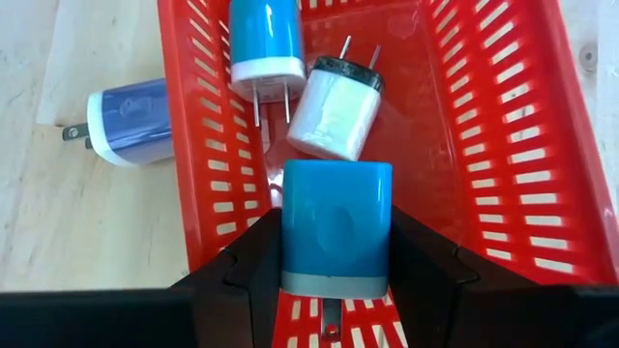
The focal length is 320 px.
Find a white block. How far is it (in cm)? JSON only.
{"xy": [334, 106], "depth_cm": 11.5}
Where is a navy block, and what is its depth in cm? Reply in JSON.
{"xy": [131, 121], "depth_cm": 12.0}
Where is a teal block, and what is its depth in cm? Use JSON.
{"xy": [336, 220], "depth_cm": 8.8}
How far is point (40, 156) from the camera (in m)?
0.154
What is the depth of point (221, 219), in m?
0.097
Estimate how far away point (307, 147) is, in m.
0.119
